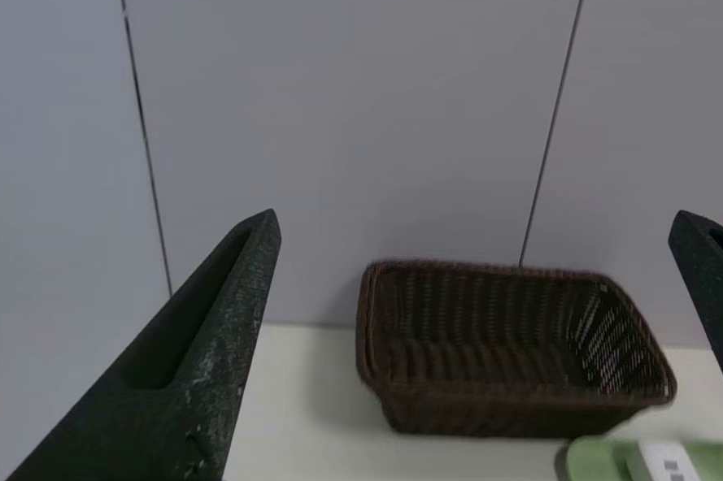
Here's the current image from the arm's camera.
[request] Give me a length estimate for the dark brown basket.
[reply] The maximum extent of the dark brown basket is roughly 12 in.
